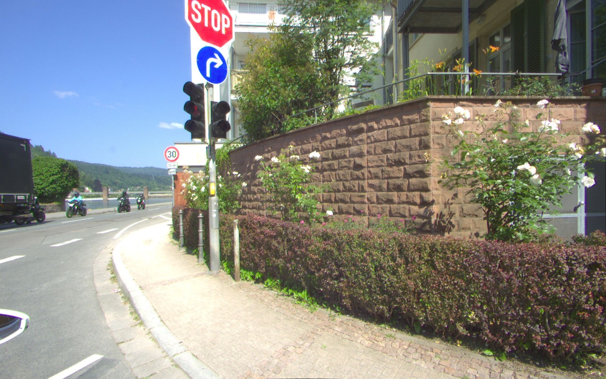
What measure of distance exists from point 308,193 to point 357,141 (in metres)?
1.41

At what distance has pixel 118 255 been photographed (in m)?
6.90

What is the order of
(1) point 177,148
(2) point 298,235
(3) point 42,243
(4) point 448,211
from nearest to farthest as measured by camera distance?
(2) point 298,235 < (4) point 448,211 < (3) point 42,243 < (1) point 177,148

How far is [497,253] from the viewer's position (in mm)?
4205

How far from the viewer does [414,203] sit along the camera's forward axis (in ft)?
14.2

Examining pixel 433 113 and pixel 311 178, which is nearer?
pixel 433 113

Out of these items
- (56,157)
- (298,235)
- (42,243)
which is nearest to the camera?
(298,235)

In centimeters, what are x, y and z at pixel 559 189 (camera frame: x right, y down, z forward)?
(206, -4, 249)

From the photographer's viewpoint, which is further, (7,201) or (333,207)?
(7,201)

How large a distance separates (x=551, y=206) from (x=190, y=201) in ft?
36.1

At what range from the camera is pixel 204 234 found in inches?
240

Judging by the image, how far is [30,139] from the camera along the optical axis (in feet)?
48.5

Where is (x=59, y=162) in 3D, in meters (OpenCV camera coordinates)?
(-19.27, -2.49, 24.43)

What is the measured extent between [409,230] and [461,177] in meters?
1.08

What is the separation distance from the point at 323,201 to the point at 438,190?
207 cm

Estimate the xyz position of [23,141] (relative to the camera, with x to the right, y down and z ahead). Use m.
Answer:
(-13.01, -2.41, 14.40)

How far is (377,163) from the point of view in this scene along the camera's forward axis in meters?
4.74

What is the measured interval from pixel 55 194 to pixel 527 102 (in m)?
31.2

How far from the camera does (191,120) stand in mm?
4768

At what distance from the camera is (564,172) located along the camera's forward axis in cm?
281

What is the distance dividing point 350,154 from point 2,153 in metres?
15.8

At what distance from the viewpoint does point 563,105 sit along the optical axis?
4.29 metres

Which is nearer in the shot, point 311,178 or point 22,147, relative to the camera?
point 311,178
